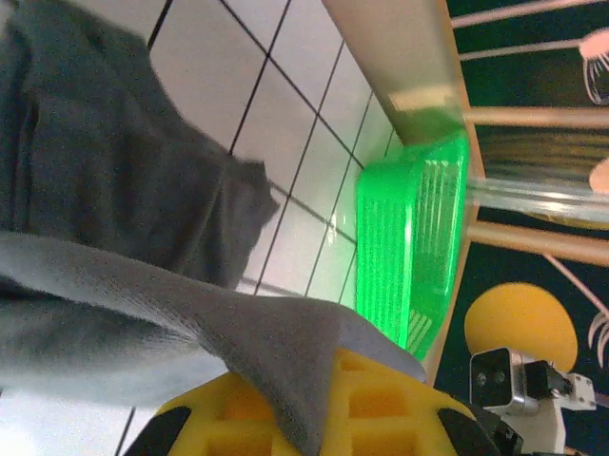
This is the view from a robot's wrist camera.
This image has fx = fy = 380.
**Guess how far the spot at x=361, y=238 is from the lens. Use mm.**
551 millimetres

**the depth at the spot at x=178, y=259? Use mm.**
286 millimetres

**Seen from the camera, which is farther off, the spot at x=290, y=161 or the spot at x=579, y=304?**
the spot at x=579, y=304

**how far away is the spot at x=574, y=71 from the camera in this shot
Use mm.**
410 millimetres

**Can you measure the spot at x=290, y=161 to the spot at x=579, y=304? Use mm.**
590 millimetres

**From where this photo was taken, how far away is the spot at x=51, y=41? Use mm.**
204 millimetres

